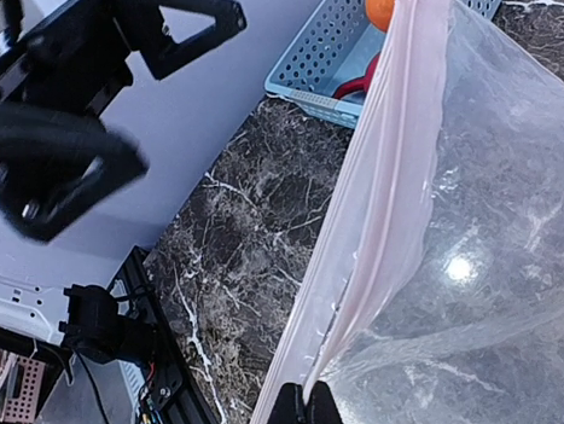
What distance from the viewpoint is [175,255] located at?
2.034ft

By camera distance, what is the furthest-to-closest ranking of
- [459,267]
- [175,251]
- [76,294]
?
[175,251] → [76,294] → [459,267]

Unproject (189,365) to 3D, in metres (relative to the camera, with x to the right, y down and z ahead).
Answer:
(-0.120, 0.197, 0.499)

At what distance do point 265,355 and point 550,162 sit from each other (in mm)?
342

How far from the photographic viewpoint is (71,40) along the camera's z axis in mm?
169

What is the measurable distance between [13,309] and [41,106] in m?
0.352

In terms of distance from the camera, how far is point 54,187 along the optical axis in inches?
6.07

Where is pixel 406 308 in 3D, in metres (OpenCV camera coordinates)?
(0.109, 0.086, 0.347)

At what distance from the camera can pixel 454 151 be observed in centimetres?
37.8

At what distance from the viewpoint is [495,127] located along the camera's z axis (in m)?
0.356

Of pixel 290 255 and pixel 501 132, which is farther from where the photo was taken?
pixel 290 255

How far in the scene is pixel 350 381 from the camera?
350 mm

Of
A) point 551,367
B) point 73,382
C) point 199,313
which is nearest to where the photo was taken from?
point 551,367

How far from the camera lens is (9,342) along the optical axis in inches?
25.29

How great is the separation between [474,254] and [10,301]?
49.6cm

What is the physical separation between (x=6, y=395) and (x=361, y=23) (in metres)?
0.974

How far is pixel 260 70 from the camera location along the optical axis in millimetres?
678

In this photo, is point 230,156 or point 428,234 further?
point 230,156

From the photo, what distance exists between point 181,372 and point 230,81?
1.491 ft

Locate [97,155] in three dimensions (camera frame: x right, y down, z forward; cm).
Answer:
(-5.9, -1.7, 12.2)

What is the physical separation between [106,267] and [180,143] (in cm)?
26.4

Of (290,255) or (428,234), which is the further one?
(290,255)

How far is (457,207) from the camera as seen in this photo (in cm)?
35.5
